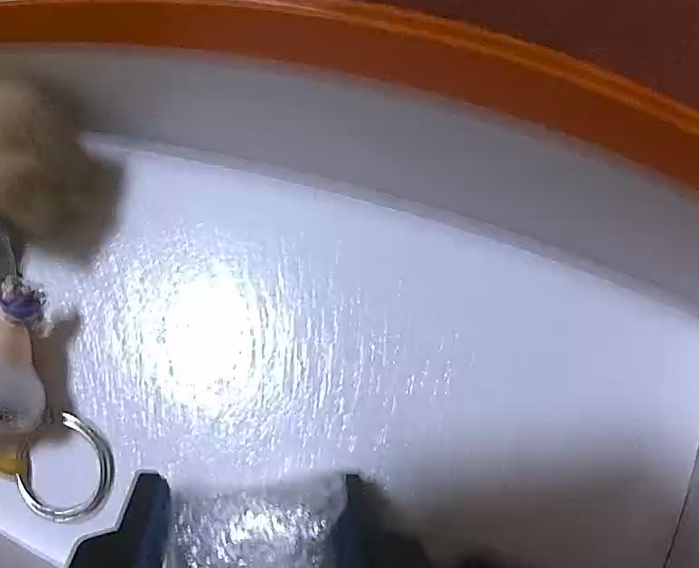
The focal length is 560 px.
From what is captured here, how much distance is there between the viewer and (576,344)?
0.445 ft

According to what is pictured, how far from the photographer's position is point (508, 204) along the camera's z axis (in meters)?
0.132

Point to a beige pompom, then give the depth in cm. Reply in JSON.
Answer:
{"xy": [13, 160], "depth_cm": 11.5}

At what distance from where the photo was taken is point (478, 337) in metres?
0.137

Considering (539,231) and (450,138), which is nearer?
(450,138)

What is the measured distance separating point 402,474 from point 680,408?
0.263 feet

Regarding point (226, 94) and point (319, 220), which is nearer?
point (226, 94)

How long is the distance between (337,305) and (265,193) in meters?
0.036

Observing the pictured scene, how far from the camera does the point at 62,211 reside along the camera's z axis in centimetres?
13.2

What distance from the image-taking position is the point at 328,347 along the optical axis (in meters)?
0.138

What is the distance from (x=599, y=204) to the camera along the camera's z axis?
0.117 m

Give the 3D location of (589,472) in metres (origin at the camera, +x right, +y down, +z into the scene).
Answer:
(0.064, 0.046, 0.128)

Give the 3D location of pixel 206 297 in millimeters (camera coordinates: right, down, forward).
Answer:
(-37, 3, 142)

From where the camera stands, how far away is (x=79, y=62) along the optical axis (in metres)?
0.116

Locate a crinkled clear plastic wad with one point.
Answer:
(247, 558)

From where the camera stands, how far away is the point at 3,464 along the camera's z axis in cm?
11.9

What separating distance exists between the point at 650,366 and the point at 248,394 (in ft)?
0.354

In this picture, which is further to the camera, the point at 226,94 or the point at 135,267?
the point at 135,267

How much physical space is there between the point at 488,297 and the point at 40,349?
12.4cm
